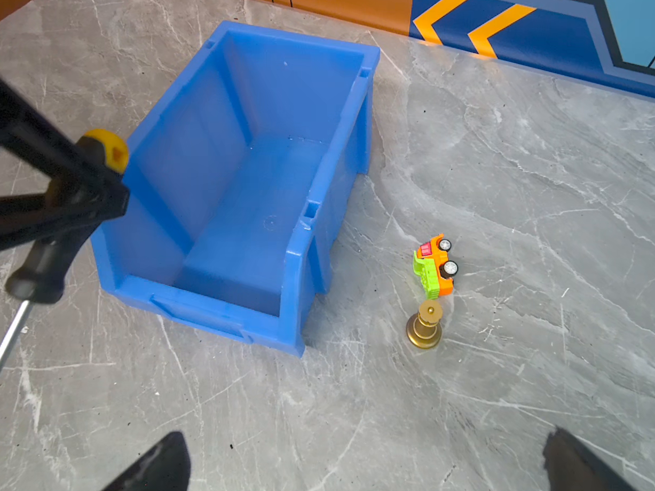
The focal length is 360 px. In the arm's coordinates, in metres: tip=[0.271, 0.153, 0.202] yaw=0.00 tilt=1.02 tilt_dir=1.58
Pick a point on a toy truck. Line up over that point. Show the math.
Toy truck: at (435, 266)
Where the gripper would land: (367, 468)
Gap right in the image ~ 0.060 m
Gap up in the image ~ 0.140 m
Image right, in the arm's axes = (cos(yaw), sin(yaw)) = (cos(0.00), sin(0.00)) = (1.000, 0.000)
Image up, in the arm's axes = (-sin(yaw), cos(yaw)) = (0.000, 1.000)
Move = gap right * image right + gap up * image up = 0.060 * (1.000, 0.000) + 0.140 * (0.000, 1.000) = (0.060, 0.140) m
New position = tip + move = (0.271, 0.153) + (0.060, 0.140) = (0.331, 0.293) m
Length of the move = sqrt(0.060**2 + 0.140**2) = 0.152 m
Already lined up (within 0.02 m)? 0.152 >= 0.02, so no
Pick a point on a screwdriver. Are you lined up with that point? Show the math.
Screwdriver: at (35, 271)
Where the gripper would land: (367, 468)
Gap right in the image ~ -0.158 m
Gap up in the image ~ 0.074 m
Image right, in the arm's axes = (cos(yaw), sin(yaw)) = (cos(0.00), sin(0.00)) = (1.000, 0.000)
Image up, in the arm's axes = (-sin(yaw), cos(yaw)) = (0.000, 1.000)
Move = gap right * image right + gap up * image up = -0.158 * (1.000, 0.000) + 0.074 * (0.000, 1.000) = (-0.158, 0.074) m
New position = tip + move = (0.271, 0.153) + (-0.158, 0.074) = (0.113, 0.227) m
Length of the move = sqrt((-0.158)**2 + 0.074**2) = 0.174 m
Lined up (within 0.02 m)? 0.174 >= 0.02, so no
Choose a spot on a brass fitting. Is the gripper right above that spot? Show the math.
Brass fitting: at (426, 327)
Where the gripper would land: (367, 468)
Gap right in the image ~ 0.047 m
Gap up in the image ~ 0.089 m
Image right, in the arm's axes = (cos(yaw), sin(yaw)) = (cos(0.00), sin(0.00)) = (1.000, 0.000)
Image up, in the arm's axes = (-sin(yaw), cos(yaw)) = (0.000, 1.000)
Move = gap right * image right + gap up * image up = 0.047 * (1.000, 0.000) + 0.089 * (0.000, 1.000) = (0.047, 0.089) m
New position = tip + move = (0.271, 0.153) + (0.047, 0.089) = (0.318, 0.242) m
Length of the move = sqrt(0.047**2 + 0.089**2) = 0.101 m
Lined up (within 0.02 m)? 0.101 >= 0.02, so no
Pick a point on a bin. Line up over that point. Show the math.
Bin: at (294, 289)
Where the gripper would land: (367, 468)
Gap right in the image ~ -0.045 m
Gap up in the image ~ 0.089 m
Image right, in the arm's axes = (cos(yaw), sin(yaw)) = (cos(0.00), sin(0.00)) = (1.000, 0.000)
Image up, in the arm's axes = (-sin(yaw), cos(yaw)) = (0.000, 1.000)
Move = gap right * image right + gap up * image up = -0.045 * (1.000, 0.000) + 0.089 * (0.000, 1.000) = (-0.045, 0.089) m
New position = tip + move = (0.271, 0.153) + (-0.045, 0.089) = (0.226, 0.242) m
Length of the move = sqrt((-0.045)**2 + 0.089**2) = 0.100 m
Already lined up (within 0.02 m)? 0.100 >= 0.02, so no
